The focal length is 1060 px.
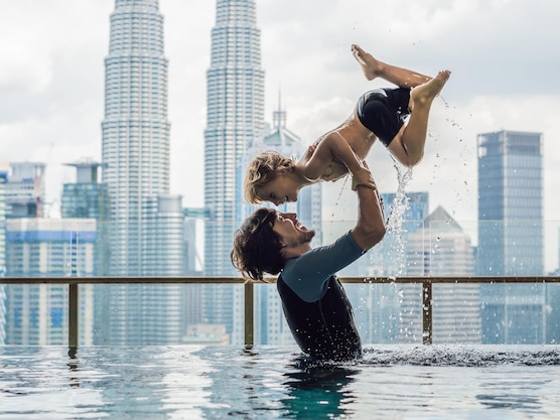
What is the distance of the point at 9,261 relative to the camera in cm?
5308

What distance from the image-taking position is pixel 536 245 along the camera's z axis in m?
9.82

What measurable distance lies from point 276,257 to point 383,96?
3.66ft

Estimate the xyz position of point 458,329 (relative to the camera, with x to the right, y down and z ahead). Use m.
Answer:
(1.61, 1.08, 9.54)

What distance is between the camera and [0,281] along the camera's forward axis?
7588 mm

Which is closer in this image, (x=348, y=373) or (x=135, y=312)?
(x=348, y=373)

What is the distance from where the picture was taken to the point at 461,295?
9.08 meters

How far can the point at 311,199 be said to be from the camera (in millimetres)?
65311

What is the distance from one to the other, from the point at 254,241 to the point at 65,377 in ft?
3.66

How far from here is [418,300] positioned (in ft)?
25.2

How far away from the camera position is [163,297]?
42.2 ft

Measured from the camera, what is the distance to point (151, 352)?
6.39m

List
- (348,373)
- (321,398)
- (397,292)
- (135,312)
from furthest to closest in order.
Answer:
1. (135,312)
2. (397,292)
3. (348,373)
4. (321,398)

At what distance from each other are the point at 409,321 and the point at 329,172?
362 cm

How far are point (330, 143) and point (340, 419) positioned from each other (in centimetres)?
192

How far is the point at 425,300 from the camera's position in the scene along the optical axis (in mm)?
7464

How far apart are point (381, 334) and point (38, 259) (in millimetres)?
25252

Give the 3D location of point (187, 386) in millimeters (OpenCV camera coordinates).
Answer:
(-385, 736, 4430)

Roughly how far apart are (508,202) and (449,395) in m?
54.9

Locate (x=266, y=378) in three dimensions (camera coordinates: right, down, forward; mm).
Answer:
(-60, 746, 4707)

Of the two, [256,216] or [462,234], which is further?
[462,234]

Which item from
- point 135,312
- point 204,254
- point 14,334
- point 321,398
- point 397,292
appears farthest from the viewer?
point 14,334

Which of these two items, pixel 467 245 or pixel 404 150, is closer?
pixel 404 150
